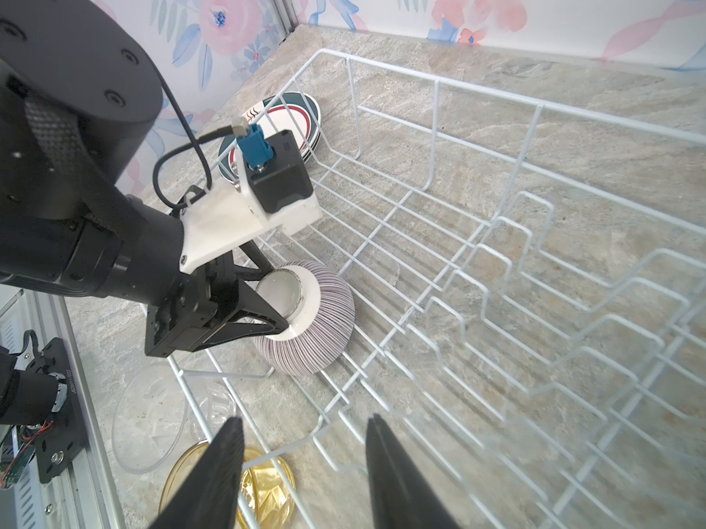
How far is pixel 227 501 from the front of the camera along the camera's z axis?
59mm

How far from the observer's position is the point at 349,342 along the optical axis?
1.025 feet

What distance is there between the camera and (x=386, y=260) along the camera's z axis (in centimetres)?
34.2

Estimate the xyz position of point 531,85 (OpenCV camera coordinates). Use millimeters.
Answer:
(209, -202, 398)

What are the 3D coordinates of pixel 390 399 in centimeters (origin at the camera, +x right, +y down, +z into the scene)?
(3.2, 11.7, 28.2)

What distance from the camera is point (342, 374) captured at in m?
0.300

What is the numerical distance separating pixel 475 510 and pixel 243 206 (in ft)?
0.869

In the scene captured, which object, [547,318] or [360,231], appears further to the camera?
[360,231]

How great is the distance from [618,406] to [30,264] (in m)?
0.378

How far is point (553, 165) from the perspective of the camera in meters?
0.346

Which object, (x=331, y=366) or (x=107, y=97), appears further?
(x=331, y=366)

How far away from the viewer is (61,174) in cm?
8.5

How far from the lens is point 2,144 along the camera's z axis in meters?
0.075

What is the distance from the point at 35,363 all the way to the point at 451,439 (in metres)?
0.589

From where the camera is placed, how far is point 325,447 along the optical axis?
0.276 meters

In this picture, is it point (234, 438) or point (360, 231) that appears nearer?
point (234, 438)

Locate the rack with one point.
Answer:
[437, 83]

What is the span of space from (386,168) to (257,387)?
0.297m
